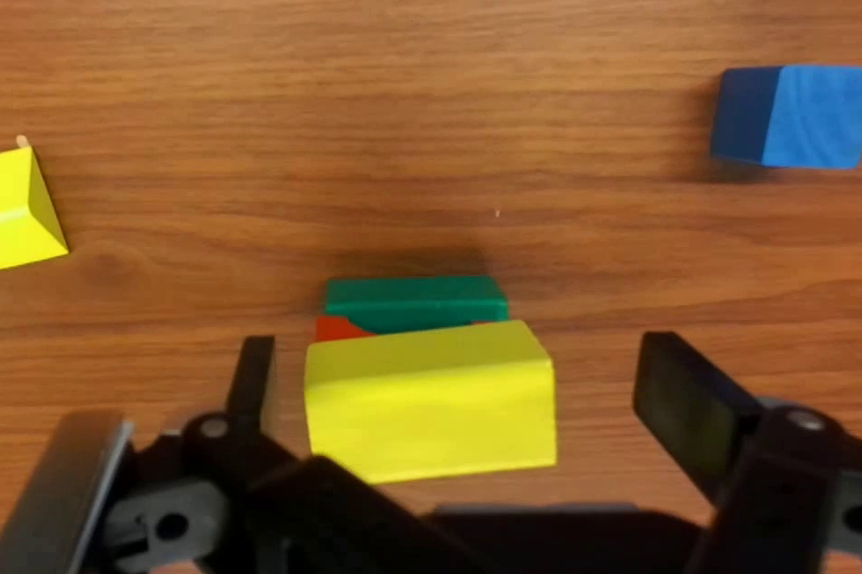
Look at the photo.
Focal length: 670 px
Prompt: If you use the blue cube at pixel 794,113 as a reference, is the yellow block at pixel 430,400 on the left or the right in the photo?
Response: left

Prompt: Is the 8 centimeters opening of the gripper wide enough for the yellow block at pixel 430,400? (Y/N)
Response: Y

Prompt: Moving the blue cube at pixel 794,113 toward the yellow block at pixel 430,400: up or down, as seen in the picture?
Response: down

